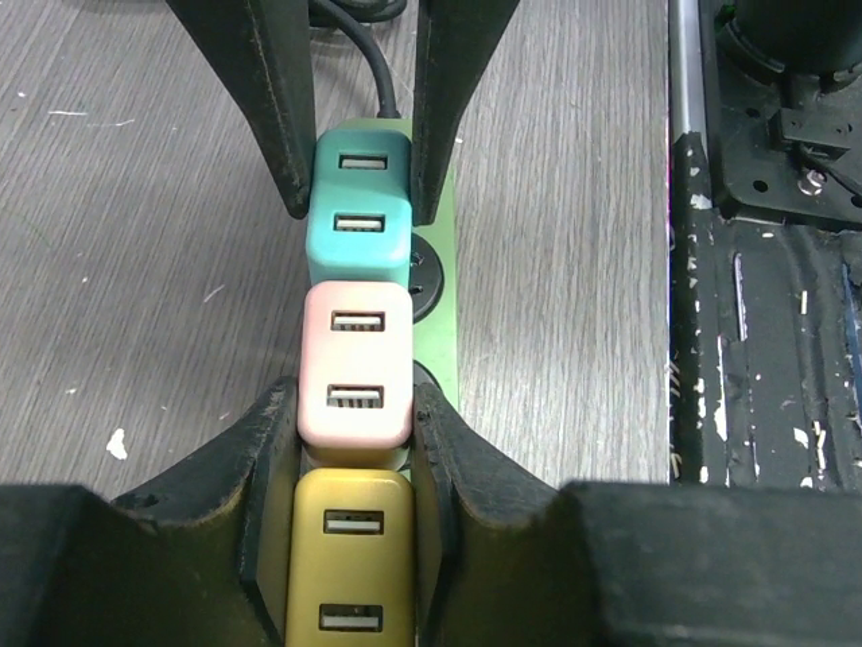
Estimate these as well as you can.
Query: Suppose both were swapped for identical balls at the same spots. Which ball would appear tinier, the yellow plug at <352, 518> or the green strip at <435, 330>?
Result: the green strip
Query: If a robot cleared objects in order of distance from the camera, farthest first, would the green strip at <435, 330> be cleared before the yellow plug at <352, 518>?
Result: yes
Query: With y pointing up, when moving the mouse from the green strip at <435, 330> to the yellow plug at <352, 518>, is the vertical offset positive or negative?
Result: negative
